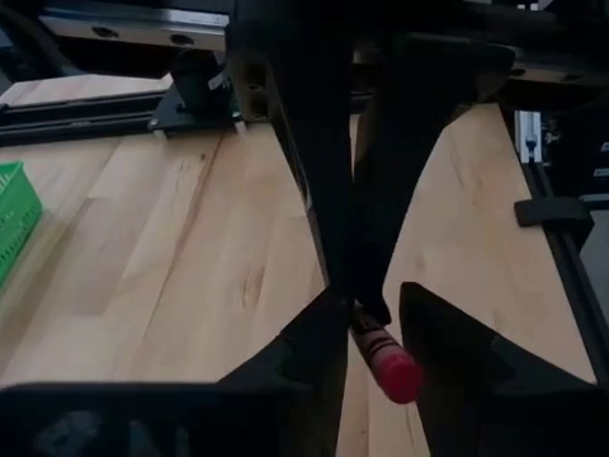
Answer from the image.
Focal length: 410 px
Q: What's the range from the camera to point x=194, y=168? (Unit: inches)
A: The depth is 19 in.
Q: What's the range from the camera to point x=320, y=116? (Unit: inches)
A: The depth is 4 in.
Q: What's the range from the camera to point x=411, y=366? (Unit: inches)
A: The depth is 3 in.
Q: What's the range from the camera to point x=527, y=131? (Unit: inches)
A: The depth is 15 in.
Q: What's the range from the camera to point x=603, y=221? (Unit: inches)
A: The depth is 51 in.
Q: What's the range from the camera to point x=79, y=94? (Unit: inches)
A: The depth is 26 in.
